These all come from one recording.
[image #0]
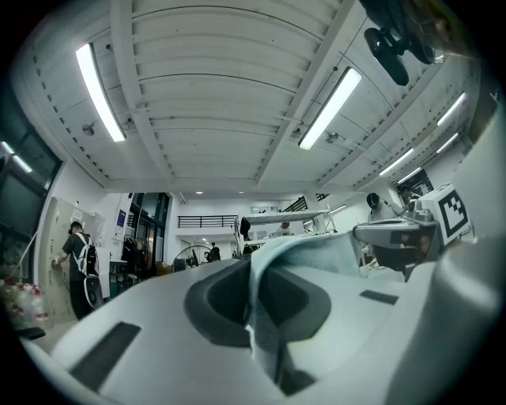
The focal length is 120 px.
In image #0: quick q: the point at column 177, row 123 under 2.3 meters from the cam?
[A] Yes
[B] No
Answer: A
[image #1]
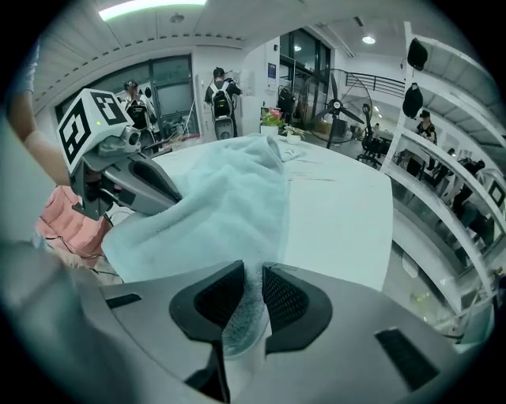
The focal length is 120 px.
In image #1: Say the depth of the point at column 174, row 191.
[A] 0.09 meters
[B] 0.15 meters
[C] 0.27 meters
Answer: B
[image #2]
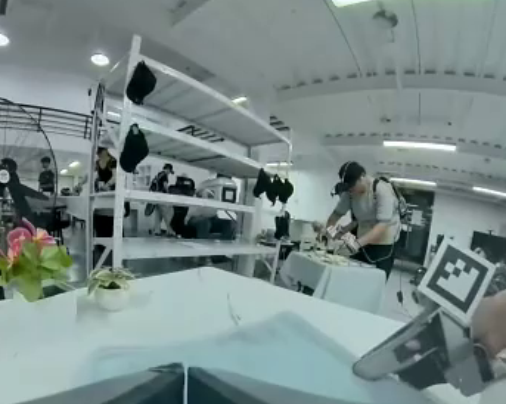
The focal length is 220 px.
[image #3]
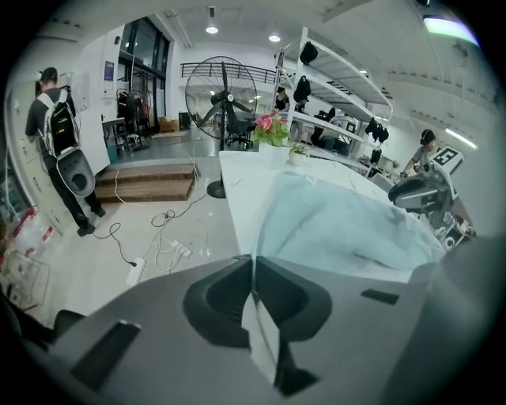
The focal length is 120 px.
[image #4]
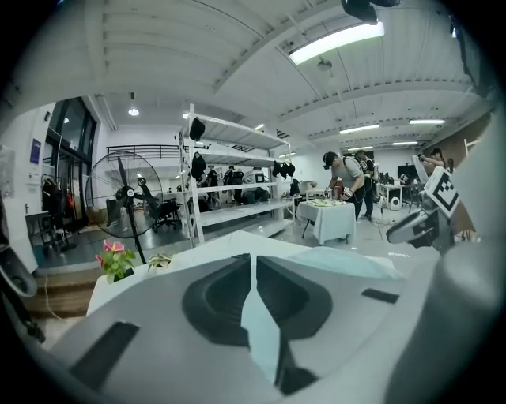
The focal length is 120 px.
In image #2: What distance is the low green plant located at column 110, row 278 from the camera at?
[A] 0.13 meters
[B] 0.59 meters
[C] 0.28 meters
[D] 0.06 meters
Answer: C
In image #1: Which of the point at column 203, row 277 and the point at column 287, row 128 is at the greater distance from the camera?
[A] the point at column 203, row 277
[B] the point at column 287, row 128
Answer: B
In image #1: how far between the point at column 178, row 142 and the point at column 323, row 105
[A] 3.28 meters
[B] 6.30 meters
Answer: B
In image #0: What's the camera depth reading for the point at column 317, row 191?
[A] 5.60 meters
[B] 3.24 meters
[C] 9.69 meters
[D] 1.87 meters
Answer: B
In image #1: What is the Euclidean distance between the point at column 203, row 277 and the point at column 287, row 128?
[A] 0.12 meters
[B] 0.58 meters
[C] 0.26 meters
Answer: B
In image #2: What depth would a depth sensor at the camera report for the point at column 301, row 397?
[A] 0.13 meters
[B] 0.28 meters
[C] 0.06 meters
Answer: C
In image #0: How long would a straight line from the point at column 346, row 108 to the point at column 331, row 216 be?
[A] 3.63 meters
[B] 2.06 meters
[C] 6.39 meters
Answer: B
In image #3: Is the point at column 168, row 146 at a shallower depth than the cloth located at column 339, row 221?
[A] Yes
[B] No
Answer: B
